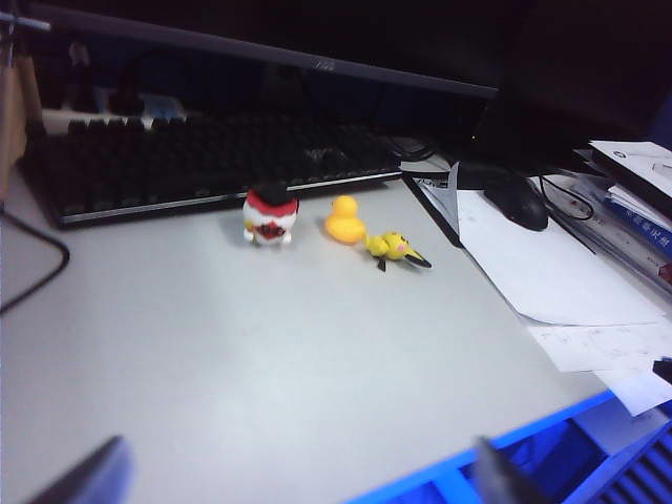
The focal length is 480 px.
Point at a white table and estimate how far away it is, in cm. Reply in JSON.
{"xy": [264, 358], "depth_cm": 36.8}
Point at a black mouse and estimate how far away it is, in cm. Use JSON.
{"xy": [517, 201], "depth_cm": 70.1}
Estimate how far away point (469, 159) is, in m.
0.809
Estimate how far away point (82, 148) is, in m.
0.471
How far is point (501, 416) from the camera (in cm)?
38.7
